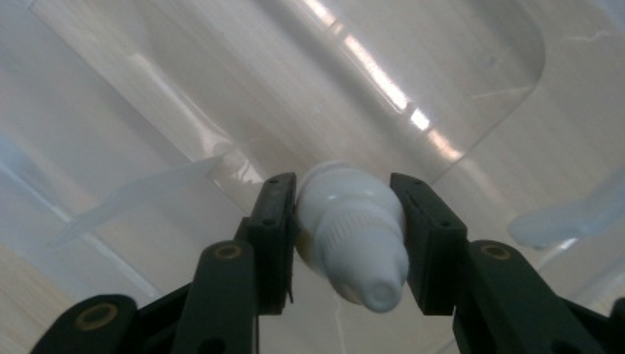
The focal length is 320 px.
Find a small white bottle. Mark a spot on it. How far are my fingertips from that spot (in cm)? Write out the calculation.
Where the fingertips would meet: pixel (337, 195), depth ≈ 11.2 cm
Small white bottle: pixel (350, 211), depth ≈ 7.6 cm
Forward = object depth - fingertip depth = 7.6 - 11.2 = -3.6 cm
Right of the fingertips ≈ 0.0 cm
Down from the fingertips ≈ 0.2 cm
Total distance = √(forward² + right² + down²) = √((-3.6)² + 0.0² + 0.2²) = 3.6 cm
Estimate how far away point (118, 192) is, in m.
0.179
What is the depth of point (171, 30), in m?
0.161
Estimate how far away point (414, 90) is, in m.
0.167
